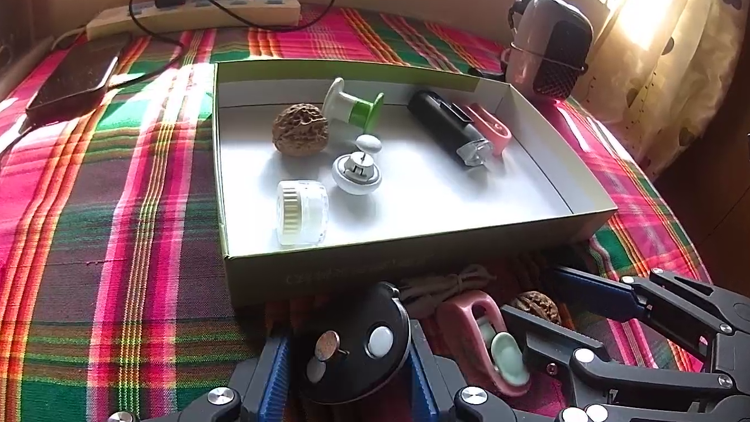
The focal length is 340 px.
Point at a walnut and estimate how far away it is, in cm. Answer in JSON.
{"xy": [302, 126], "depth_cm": 16.9}
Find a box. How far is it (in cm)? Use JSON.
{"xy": [438, 214], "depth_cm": 18.5}
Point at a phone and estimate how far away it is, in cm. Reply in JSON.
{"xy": [75, 88], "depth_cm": 18.5}
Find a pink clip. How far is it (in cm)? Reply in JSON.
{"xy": [456, 320], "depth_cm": 13.0}
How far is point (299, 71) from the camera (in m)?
0.20
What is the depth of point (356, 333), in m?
0.11
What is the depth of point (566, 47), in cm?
27.5
